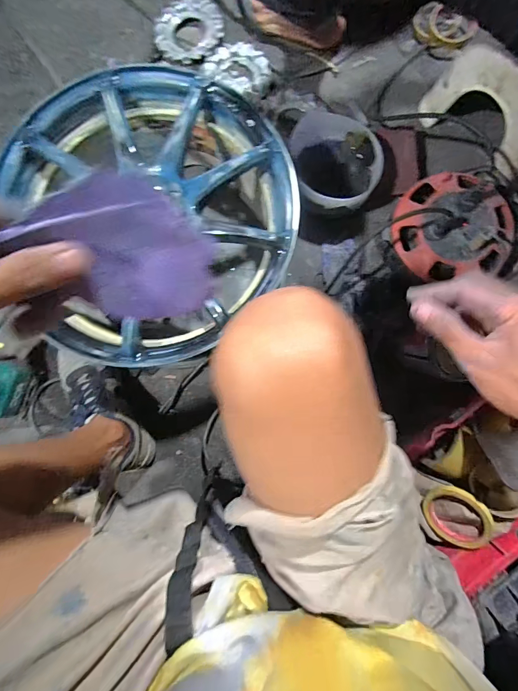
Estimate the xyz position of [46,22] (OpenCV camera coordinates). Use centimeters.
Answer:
(-43.3, -66.0, 72.5)

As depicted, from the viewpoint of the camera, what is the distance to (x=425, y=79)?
25.81 inches

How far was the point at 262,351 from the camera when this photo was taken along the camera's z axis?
0.21 m

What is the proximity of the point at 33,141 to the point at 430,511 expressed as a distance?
2.722 ft

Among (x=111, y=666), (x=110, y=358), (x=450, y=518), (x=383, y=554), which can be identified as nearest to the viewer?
(x=383, y=554)

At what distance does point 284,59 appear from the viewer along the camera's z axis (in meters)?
0.69

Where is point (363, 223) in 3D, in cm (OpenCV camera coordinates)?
(20.1, -23.4, 66.7)

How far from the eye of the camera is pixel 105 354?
0.48 metres

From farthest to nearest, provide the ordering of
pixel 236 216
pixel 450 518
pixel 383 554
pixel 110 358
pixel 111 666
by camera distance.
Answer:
1. pixel 236 216
2. pixel 450 518
3. pixel 110 358
4. pixel 111 666
5. pixel 383 554

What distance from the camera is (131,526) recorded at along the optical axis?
1.235ft

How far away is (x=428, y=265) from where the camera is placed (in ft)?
1.93

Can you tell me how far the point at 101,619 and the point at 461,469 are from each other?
52.0cm

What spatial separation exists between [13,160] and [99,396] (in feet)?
1.21

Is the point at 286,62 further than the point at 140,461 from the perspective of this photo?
Yes

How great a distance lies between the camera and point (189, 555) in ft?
1.13

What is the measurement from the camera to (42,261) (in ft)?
0.56

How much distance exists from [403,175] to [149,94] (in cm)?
45.1

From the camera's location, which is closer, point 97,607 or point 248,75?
point 97,607

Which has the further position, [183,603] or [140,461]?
[140,461]

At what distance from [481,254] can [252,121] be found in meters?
0.42

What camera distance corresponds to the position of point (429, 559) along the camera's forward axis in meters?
0.37

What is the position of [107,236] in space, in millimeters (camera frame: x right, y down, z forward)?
(-78, -56, 183)

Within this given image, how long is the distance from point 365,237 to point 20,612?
689 mm
